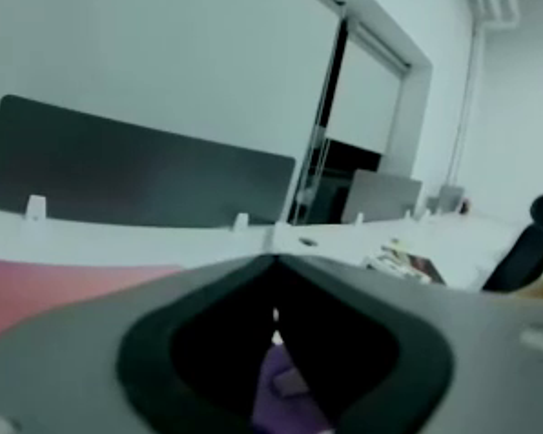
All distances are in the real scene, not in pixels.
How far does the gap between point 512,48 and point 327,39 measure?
110.92 inches

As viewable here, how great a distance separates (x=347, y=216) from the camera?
1.302 metres

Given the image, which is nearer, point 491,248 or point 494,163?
point 491,248

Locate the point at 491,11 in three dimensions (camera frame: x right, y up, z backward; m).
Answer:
(2.566, 2.054, -2.023)

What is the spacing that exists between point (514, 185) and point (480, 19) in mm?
1929

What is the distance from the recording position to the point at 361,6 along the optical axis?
1.089m

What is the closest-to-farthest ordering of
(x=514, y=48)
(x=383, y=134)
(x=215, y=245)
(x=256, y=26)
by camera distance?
(x=215, y=245), (x=256, y=26), (x=383, y=134), (x=514, y=48)

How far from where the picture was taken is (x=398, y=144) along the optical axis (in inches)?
74.50

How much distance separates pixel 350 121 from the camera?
1523 mm

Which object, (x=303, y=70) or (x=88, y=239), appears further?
(x=303, y=70)

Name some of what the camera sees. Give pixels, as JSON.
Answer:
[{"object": "cloth", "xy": [290, 407]}]

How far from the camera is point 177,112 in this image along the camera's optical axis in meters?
0.837

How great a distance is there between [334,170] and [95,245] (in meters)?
1.321

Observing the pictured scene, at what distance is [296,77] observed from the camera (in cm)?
109.7

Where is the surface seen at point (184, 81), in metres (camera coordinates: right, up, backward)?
(-0.292, 0.436, -0.804)

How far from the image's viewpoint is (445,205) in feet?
7.930

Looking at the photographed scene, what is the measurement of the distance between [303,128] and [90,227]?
979 millimetres

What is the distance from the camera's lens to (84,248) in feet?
1.752
